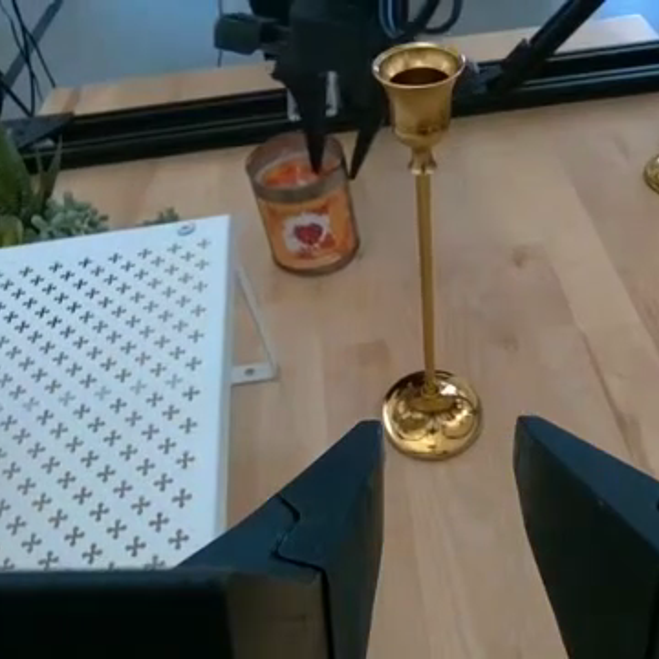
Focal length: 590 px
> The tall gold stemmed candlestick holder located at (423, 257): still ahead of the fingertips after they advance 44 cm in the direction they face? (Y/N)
N.
